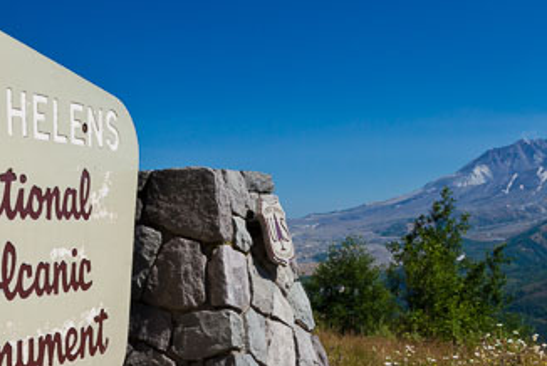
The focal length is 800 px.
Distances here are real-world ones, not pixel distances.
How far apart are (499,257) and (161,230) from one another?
28.8 meters

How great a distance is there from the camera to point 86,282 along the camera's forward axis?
3488 mm

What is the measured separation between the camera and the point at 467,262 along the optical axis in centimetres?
3041

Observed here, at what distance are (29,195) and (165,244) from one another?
42.0 inches

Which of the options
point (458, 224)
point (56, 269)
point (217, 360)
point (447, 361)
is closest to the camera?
point (56, 269)

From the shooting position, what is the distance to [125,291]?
12.4ft

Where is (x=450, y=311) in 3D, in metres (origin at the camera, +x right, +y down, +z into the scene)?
(4.67, 3.46, 21.64)

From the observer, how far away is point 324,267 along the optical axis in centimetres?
3245

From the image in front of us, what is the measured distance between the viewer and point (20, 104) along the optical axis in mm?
3077

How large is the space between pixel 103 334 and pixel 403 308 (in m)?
24.7

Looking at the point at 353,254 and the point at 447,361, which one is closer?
the point at 447,361

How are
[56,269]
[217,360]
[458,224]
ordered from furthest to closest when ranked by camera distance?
[458,224], [217,360], [56,269]

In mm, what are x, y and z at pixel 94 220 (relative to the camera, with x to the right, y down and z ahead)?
(-813, 173, 3561)

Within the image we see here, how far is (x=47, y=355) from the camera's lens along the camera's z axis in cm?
319

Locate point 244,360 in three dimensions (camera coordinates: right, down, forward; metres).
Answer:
(-0.15, 0.88, 3.90)

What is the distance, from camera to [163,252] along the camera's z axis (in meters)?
4.02

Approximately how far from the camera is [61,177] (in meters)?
3.31

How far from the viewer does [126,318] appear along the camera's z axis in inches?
149

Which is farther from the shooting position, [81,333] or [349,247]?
[349,247]

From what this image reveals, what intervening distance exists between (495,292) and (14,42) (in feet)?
97.4

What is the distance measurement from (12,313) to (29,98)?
85 centimetres

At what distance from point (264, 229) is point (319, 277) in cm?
2827

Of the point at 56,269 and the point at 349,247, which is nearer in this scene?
the point at 56,269
